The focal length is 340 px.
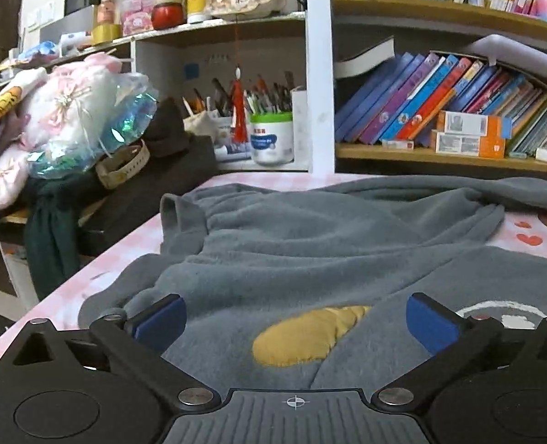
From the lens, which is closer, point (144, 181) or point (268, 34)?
point (144, 181)

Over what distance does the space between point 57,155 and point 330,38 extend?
0.454 m

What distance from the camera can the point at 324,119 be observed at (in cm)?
56.3

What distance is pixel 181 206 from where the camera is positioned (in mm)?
317

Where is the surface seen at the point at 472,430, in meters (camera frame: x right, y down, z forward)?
(0.034, 0.037, 0.044)

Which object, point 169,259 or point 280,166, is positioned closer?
point 169,259

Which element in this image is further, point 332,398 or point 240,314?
point 240,314

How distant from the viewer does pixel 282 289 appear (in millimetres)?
223

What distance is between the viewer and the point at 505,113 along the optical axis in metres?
0.547

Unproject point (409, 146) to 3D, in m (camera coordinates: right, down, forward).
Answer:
(0.254, -0.142, 0.600)

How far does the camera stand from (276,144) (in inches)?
25.80

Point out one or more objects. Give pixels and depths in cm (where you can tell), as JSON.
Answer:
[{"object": "bookshelf", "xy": [457, 12], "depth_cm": 46.8}, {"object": "grey sweatshirt", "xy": [342, 256]}]

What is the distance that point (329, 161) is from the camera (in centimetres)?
58.7

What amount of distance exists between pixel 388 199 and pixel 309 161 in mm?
236

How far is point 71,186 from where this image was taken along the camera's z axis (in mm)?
372

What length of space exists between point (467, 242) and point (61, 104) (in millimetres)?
528

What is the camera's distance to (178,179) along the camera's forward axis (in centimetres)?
52.0

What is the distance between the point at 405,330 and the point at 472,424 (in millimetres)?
151
